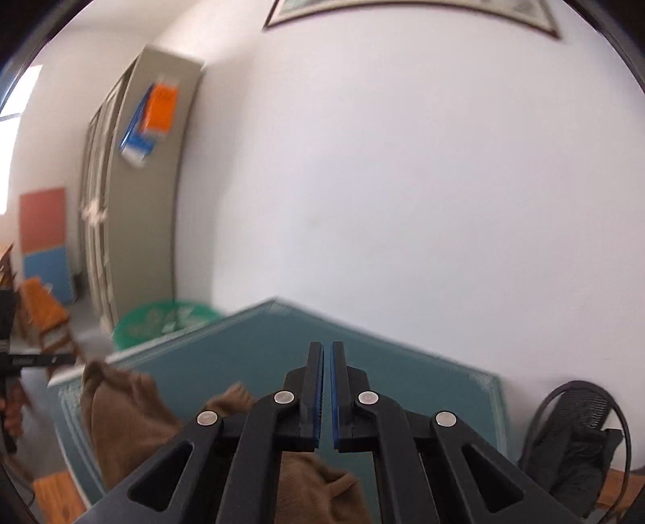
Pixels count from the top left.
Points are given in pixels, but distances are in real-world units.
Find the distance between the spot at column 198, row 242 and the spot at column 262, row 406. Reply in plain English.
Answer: About 100.7 cm, straight-line.
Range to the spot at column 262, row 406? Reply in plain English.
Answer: I'd estimate 7.1 cm.
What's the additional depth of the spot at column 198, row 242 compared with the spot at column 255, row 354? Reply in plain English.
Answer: Just about 40.1 cm.
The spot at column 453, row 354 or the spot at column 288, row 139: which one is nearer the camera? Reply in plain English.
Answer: The spot at column 453, row 354 is closer to the camera.
